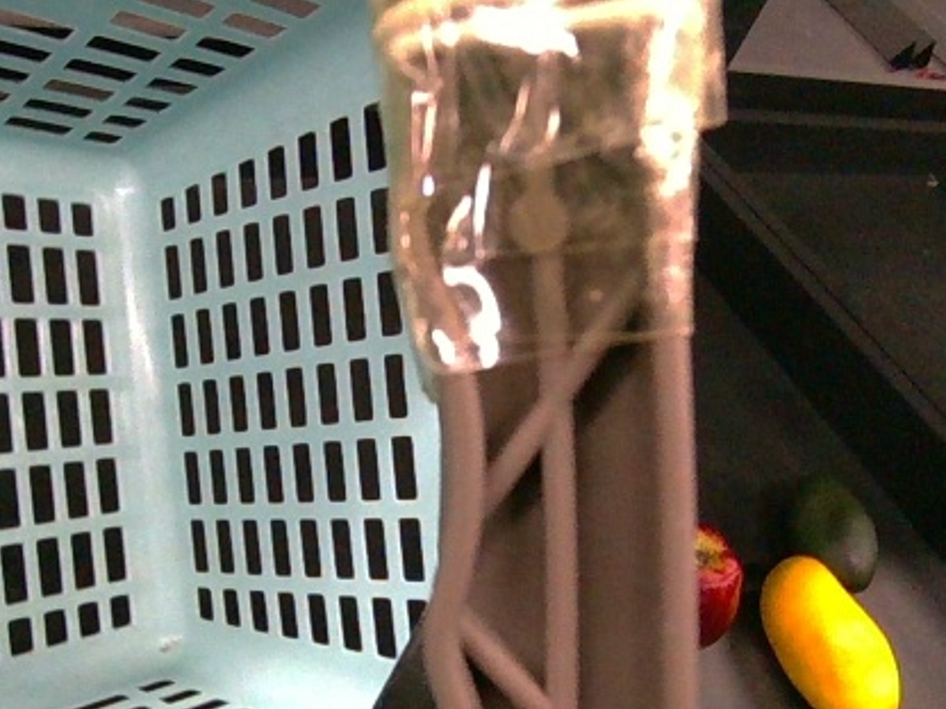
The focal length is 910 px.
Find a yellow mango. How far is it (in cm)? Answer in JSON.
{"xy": [833, 651], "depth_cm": 59.3}
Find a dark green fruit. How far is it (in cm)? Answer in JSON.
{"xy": [833, 528], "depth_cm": 67.3}
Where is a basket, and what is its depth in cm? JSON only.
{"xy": [53, 419], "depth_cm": 32.0}
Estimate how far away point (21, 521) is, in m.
0.31
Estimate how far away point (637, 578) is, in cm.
6.6
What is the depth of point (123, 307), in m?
0.34
